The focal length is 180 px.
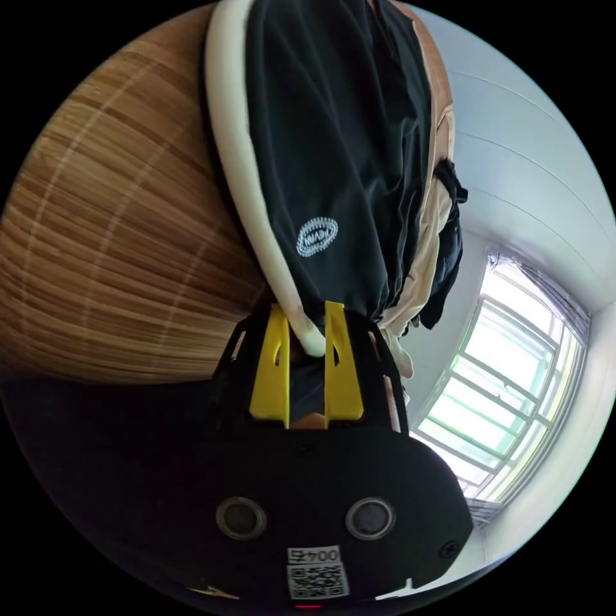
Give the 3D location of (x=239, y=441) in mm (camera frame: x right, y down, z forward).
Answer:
(-22, 40, 46)

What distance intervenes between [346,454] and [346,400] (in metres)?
0.02

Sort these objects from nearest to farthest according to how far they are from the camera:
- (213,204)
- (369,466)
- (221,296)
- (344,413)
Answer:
(369,466) → (344,413) → (213,204) → (221,296)

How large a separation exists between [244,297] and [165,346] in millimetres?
74

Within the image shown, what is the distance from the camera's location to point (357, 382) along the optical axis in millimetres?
70

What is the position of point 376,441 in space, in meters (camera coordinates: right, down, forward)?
(0.021, 0.040, 0.045)

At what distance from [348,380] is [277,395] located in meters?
0.03

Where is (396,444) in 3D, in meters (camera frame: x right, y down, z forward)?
(0.028, 0.041, 0.044)

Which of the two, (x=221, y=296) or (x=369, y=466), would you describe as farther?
(x=221, y=296)

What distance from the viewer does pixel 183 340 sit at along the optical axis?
117 mm

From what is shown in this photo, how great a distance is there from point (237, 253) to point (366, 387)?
11.3cm

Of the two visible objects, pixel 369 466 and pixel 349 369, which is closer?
pixel 369 466

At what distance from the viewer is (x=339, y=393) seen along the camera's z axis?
6.6 centimetres

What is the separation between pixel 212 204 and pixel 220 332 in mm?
96

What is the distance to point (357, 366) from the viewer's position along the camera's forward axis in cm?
7.6

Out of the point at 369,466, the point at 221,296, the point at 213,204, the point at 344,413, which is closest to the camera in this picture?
the point at 369,466

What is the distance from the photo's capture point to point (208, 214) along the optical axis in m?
0.09

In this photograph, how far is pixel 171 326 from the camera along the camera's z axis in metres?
0.11

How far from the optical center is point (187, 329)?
0.12 metres

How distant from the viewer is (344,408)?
0.201 feet

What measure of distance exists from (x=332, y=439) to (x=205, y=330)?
0.12 m

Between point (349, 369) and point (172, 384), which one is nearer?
point (349, 369)

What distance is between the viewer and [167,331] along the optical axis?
0.343ft
